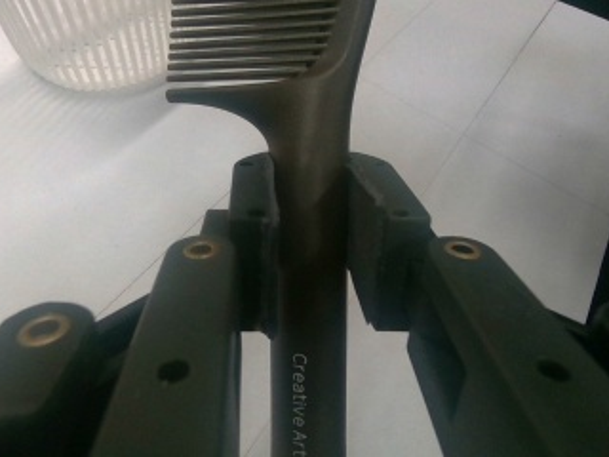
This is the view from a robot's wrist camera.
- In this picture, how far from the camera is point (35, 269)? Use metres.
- 0.196 metres from the camera.
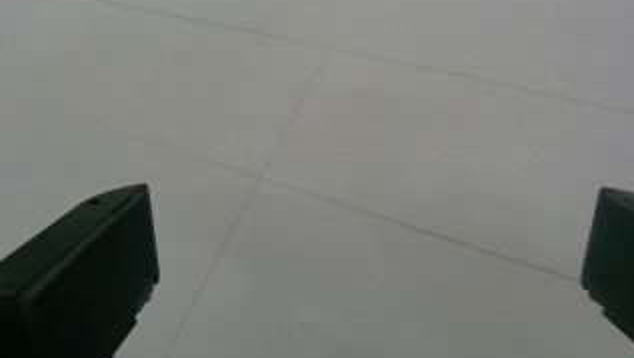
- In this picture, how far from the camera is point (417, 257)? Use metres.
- 0.191 metres from the camera.
